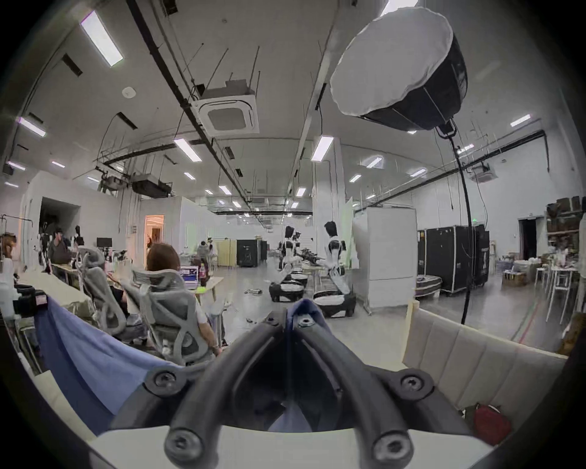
Query: The surface at (x=295, y=203): less than 20m from camera? Yes or no?
Result: yes
Query: Does the surface at (x=373, y=139) fall at a range of less than 3.2m from the camera? Yes or no?
Result: no
Query: From the camera, how far is the surface at (x=167, y=211), in metres?
Result: The depth is 5.62m.
Query: The surface at (x=188, y=233) is how far from the surface at (x=295, y=203), in metres?
Result: About 4.98m.
Query: Estimate how far from the lens the surface at (x=330, y=188) is. Use metres.
Result: Roughly 5.73m.
Query: hey which is further back, the surface at (x=279, y=130) or the surface at (x=287, y=193)
Result: The surface at (x=287, y=193) is the farther one.
Query: Quick one: depth of the surface at (x=188, y=233), in metres?
Result: Somewhere near 6.19m.
